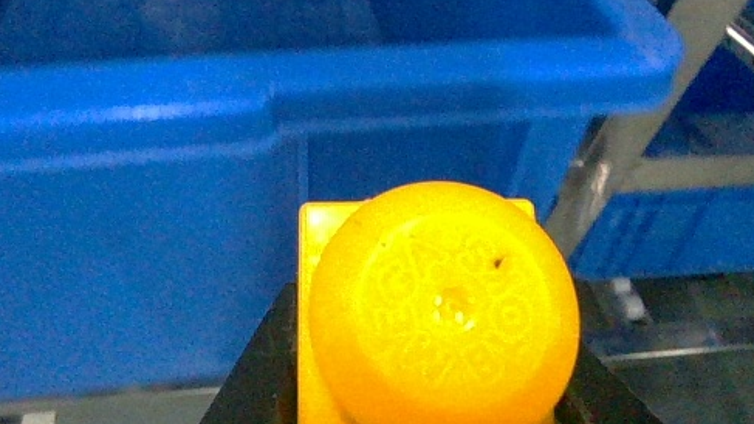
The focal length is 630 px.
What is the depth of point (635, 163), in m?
0.402
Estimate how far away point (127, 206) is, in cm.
17.7
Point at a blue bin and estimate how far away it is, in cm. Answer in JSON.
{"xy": [147, 19], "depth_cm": 49.8}
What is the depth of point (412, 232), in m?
0.065
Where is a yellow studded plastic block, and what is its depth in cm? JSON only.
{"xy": [440, 310], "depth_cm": 6.2}
